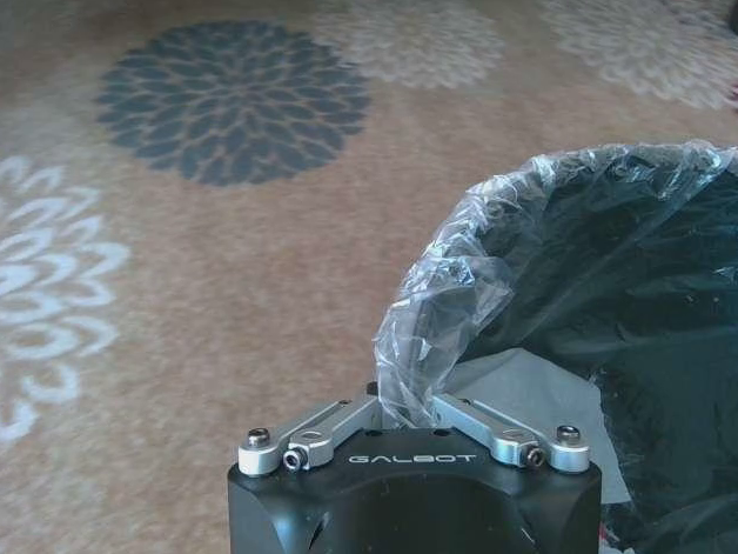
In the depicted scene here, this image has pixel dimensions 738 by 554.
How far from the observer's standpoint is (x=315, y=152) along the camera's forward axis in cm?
61.9

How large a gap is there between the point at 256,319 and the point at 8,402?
0.732ft

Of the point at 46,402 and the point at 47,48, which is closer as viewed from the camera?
the point at 46,402

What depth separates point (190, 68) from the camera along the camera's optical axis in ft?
2.25

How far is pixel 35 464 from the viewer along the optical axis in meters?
0.38

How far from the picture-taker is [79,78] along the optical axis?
64.6cm

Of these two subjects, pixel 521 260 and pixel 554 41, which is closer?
pixel 521 260

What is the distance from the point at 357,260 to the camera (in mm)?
530

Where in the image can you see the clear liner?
(448,313)

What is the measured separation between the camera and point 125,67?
2.197 ft

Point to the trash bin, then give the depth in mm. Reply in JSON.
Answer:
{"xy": [653, 300], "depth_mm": 229}

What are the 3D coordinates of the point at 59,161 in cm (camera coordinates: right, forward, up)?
(-37.4, 55.9, 13.9)

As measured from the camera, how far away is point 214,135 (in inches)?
24.18

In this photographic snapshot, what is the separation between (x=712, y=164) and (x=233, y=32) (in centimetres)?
75.1

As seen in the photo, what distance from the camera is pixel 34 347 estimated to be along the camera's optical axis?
0.43 metres

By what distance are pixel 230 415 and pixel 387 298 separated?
19.9 cm

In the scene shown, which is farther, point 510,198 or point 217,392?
point 217,392

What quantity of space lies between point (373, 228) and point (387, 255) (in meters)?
0.04

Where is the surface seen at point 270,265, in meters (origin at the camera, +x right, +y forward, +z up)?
(-0.108, 0.513, 0.013)
